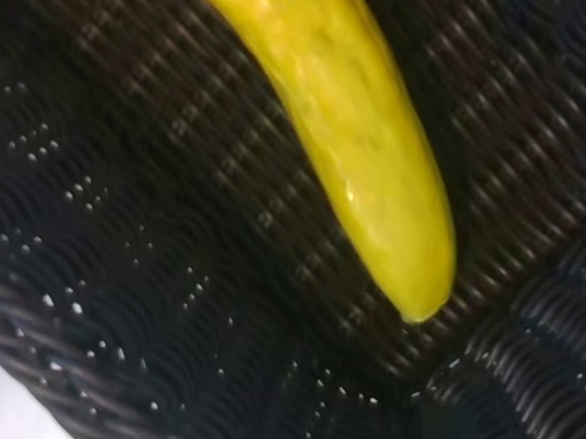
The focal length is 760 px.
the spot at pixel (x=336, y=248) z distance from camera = 0.320m.
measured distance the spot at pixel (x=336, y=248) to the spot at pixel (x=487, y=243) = 0.064m.
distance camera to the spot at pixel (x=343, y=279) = 0.321m.
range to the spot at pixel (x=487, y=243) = 0.318m.
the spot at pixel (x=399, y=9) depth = 0.311m.
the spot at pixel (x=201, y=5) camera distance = 0.315m.
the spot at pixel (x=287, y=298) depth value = 0.322m.
